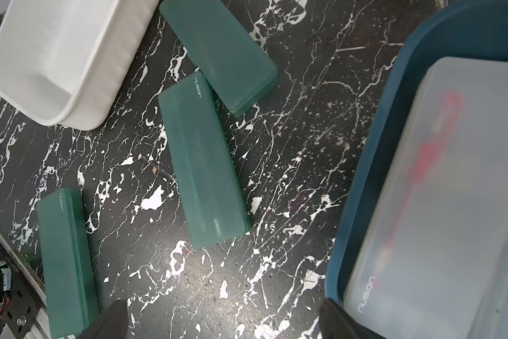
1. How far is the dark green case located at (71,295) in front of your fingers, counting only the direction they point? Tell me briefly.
154 mm forward.
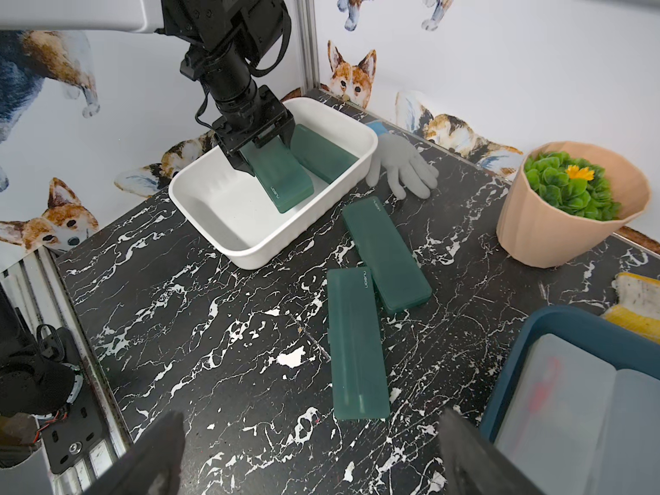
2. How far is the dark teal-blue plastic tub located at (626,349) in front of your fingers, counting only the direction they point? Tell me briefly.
181 mm forward.
